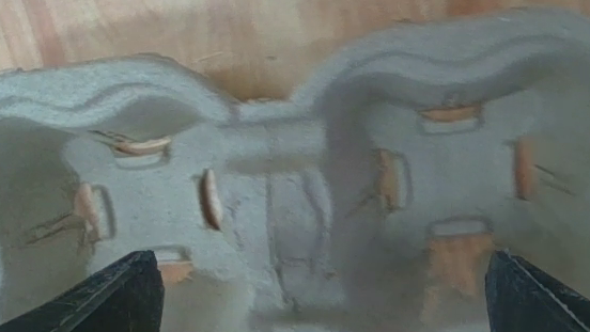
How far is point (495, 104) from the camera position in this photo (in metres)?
0.224

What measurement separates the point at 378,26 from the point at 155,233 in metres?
0.108

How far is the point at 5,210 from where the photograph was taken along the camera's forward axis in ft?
0.737

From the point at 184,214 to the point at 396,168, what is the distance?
77 mm

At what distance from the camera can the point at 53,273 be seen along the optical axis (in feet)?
0.785

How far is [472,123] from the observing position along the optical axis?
0.736 feet

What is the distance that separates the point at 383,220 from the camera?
237mm

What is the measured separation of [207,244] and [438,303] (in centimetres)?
8.4

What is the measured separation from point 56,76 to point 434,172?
0.123 m

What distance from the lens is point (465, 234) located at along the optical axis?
236mm

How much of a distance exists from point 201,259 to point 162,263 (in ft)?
0.048

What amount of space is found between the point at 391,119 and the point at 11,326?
15.1cm

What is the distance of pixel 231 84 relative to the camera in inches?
9.28

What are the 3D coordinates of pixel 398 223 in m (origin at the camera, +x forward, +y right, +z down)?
(0.238, 0.036, 0.020)

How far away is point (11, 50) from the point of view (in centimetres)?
24.4

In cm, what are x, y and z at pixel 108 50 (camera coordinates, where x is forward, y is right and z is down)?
(23.9, -6.3, -3.9)

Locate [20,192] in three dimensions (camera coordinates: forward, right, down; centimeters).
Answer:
(23.2, -9.0, 0.9)

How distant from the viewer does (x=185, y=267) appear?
253 mm
